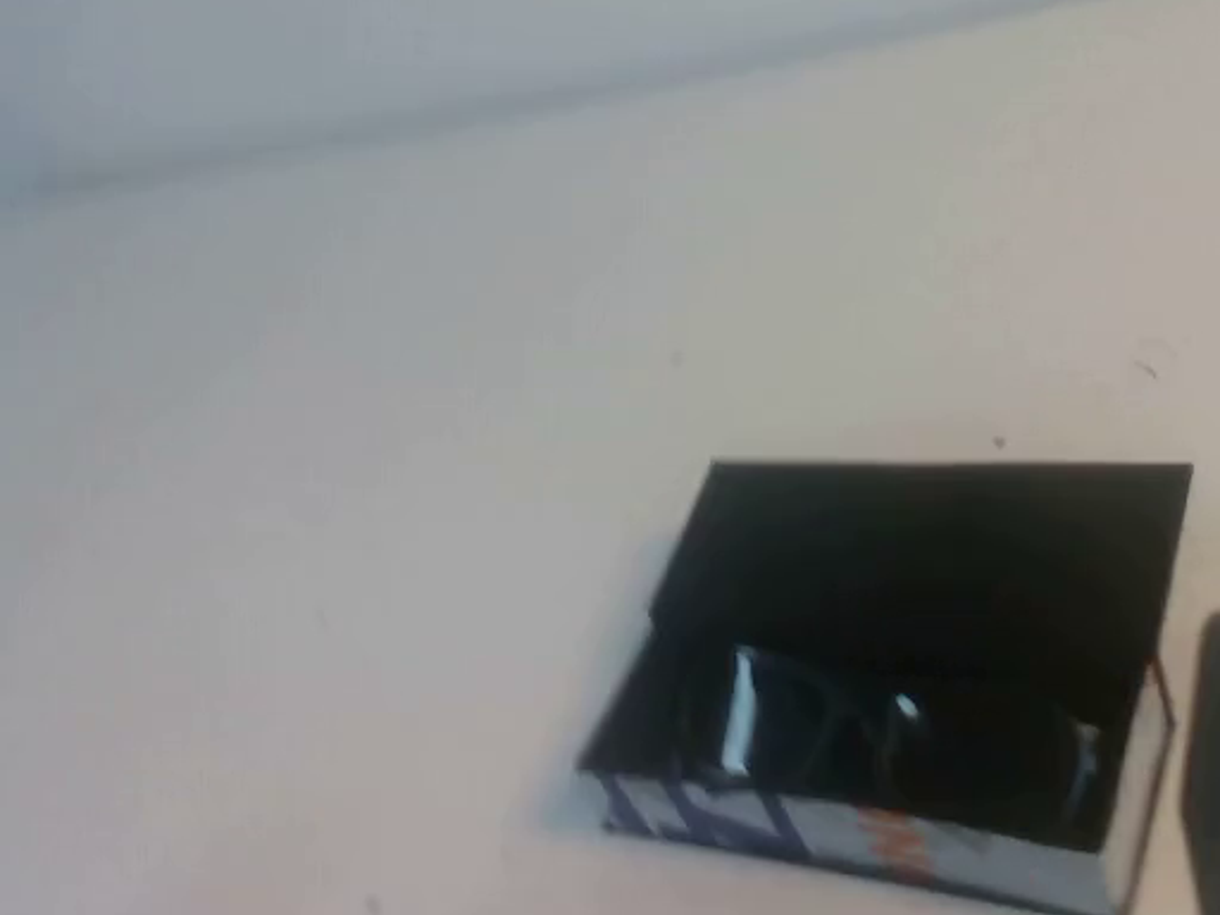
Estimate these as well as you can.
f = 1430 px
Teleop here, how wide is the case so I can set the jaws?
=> 6.5in
